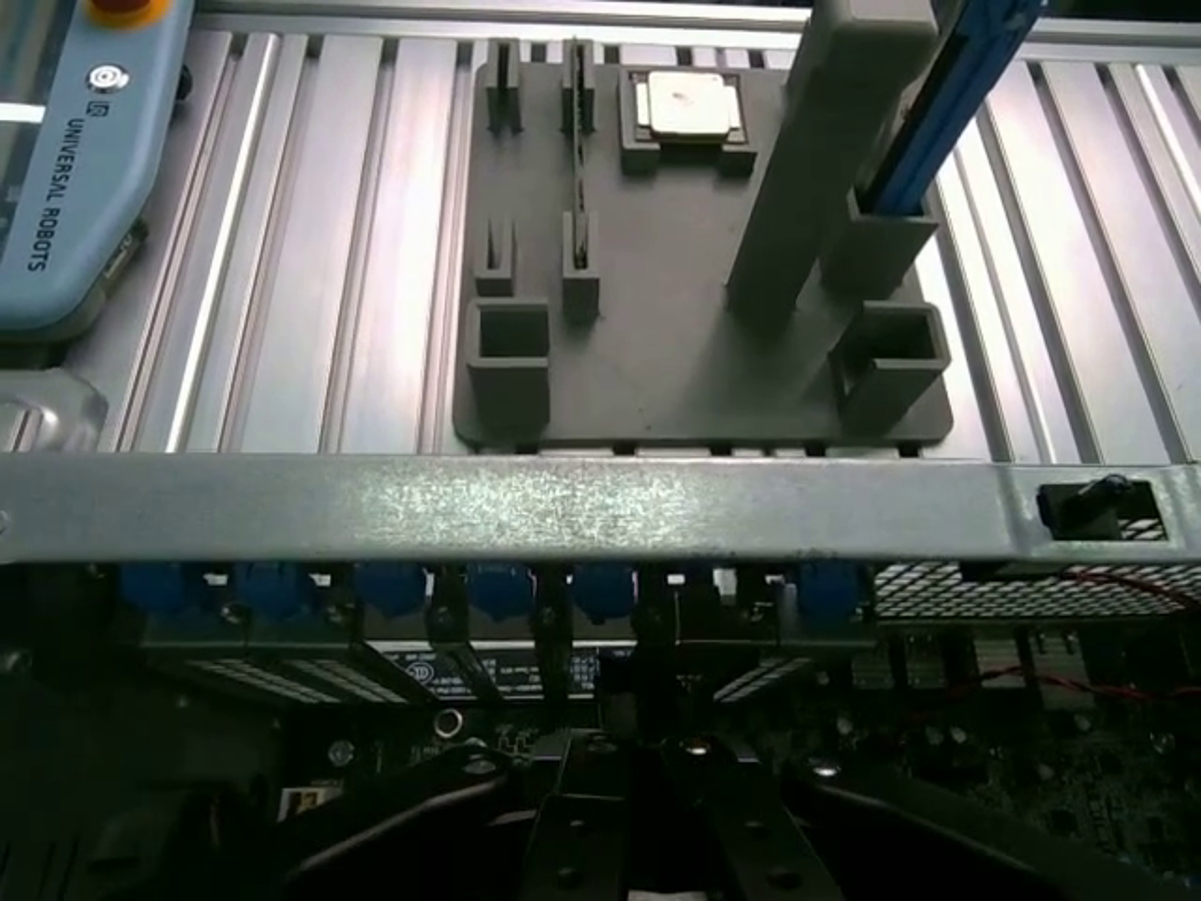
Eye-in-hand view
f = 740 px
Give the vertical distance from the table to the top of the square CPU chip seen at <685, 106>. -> 0.9 in
